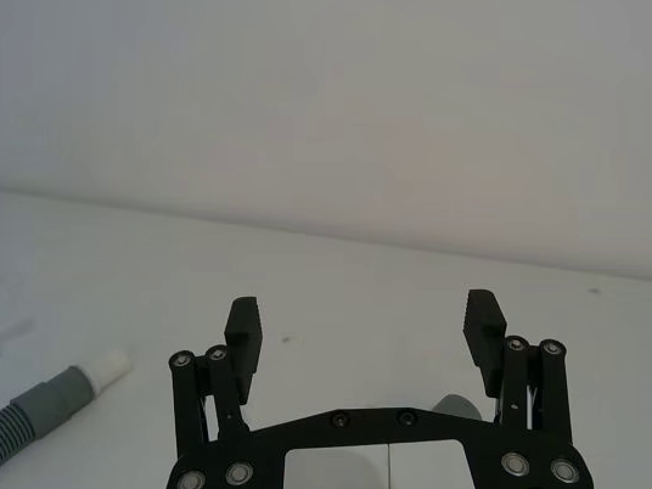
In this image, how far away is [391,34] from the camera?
38.7 centimetres

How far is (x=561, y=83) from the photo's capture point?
0.377m

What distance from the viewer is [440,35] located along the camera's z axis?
1.245 feet

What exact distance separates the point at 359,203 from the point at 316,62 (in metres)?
0.145

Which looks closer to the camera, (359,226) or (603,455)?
(603,455)

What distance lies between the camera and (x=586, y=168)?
410 mm

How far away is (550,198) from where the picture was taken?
0.433m

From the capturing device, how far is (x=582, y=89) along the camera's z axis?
37.6 centimetres

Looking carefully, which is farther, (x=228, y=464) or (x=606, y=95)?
(x=606, y=95)

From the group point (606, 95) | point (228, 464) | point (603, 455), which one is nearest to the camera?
point (228, 464)

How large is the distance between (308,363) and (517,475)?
266 millimetres

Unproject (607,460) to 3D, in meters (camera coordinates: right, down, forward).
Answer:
(0.165, 0.127, 0.268)

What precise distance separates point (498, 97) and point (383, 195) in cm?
14.1

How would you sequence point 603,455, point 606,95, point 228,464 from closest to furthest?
point 228,464
point 603,455
point 606,95

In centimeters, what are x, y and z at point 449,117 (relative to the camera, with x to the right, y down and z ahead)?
(10.8, -11.1, 41.5)

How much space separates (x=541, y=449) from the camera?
0.353 ft

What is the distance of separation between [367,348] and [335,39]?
0.256 metres

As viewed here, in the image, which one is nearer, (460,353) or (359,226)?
(460,353)

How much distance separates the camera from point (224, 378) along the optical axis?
13.9 centimetres

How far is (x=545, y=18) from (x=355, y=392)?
0.313 metres

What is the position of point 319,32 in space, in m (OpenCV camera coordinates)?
(-0.005, -0.177, 0.399)

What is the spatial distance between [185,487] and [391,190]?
39.5 cm

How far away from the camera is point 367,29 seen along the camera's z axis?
0.390 m
